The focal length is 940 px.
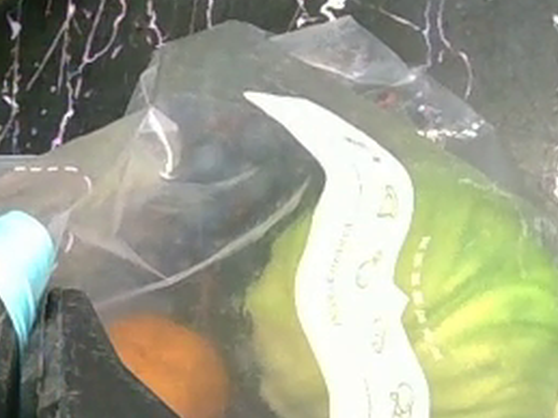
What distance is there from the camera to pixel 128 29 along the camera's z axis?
16.34 inches

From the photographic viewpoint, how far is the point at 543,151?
0.364 meters

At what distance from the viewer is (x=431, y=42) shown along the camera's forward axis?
14.89 inches

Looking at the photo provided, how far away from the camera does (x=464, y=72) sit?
1.227 feet

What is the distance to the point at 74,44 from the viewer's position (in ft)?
1.384

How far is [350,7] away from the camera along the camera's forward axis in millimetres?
388
